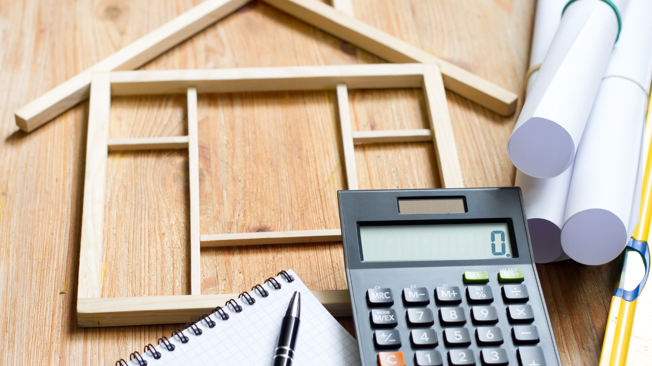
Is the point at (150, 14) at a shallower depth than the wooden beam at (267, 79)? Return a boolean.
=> False
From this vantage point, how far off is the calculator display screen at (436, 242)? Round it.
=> 15 inches
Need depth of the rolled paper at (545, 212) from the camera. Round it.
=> 15 inches
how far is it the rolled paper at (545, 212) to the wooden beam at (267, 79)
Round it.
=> 8 inches
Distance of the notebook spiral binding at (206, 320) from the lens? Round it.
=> 14 inches
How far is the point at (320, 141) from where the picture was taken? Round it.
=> 18 inches
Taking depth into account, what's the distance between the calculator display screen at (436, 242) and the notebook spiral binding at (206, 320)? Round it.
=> 5 inches
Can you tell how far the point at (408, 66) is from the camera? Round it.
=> 19 inches
